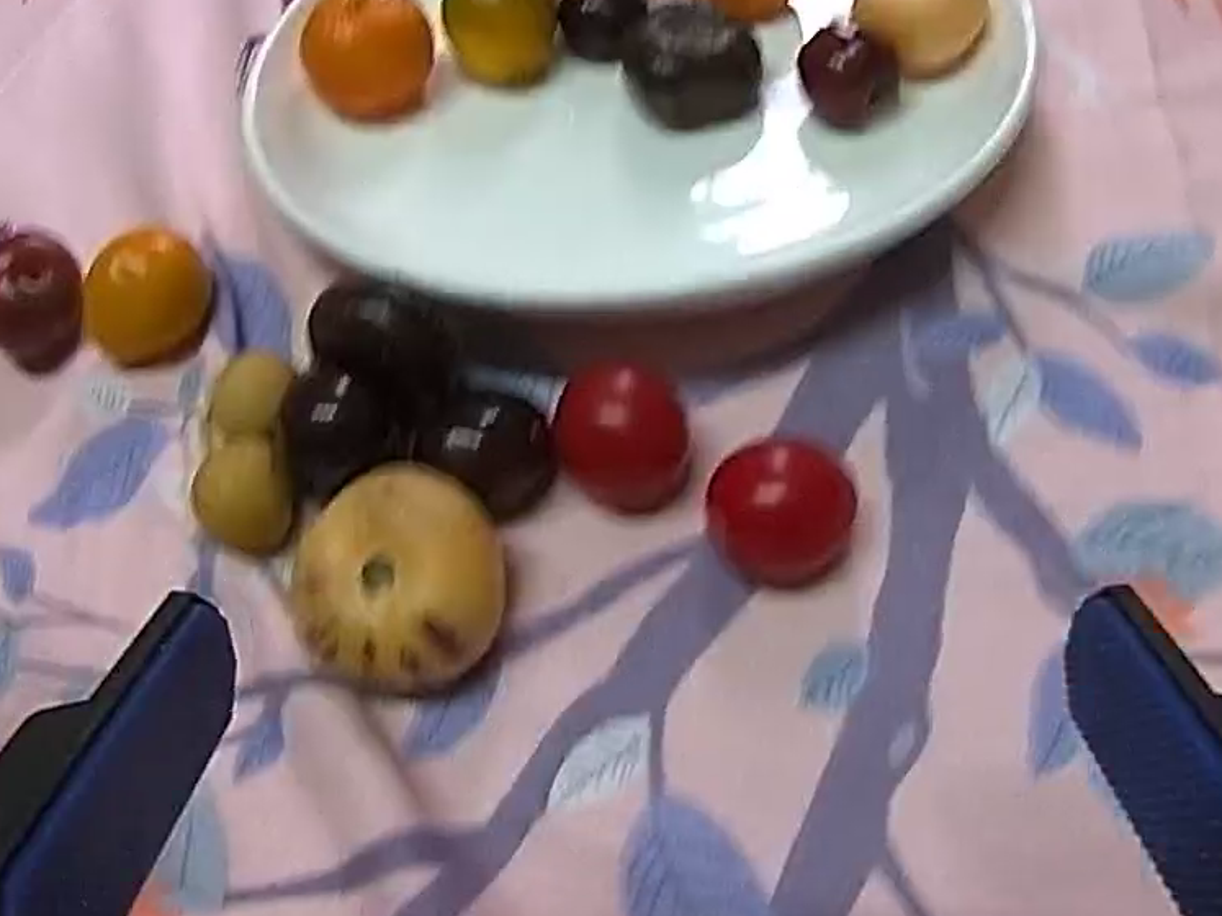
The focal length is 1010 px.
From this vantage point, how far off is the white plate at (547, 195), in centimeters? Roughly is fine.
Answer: Roughly 30 centimeters from the viewpoint.
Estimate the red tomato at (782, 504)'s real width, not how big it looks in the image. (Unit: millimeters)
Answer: 31 millimeters, roughly.
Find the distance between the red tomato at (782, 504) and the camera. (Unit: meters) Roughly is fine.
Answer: It's about 0.20 meters away.
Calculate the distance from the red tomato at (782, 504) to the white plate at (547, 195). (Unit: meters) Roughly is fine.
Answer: About 0.13 meters, straight-line.
